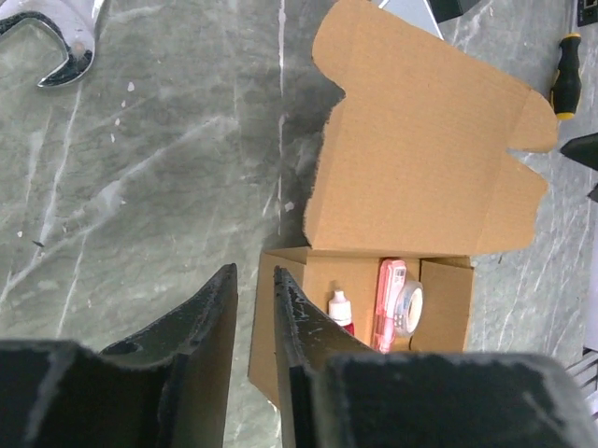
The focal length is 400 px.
Give me the range from the camera to the surface at [371, 203]. [metres] 0.254 m.
From this vantage point, how far off is the surface at [227, 197] (metres)? 0.257 m.
What's the depth to the surface at [511, 116] (metres)? 0.314 m.
Which of the surface at [549, 147] and the surface at [121, 351] is the camera farther from? The surface at [549, 147].
By how much does the camera's distance to the surface at [500, 114] exceed its distance to the surface at [134, 183] (metres)? 0.089 m.
